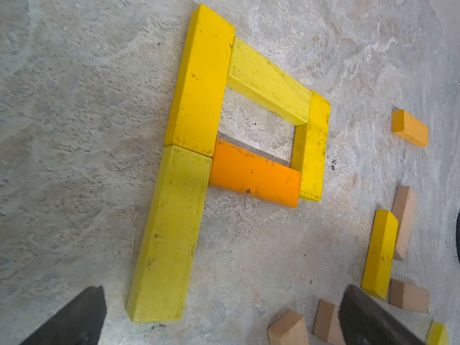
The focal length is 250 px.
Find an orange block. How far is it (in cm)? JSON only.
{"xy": [255, 178], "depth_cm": 17.2}
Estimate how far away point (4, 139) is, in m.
0.108
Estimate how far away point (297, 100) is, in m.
0.204
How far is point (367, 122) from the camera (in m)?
0.299
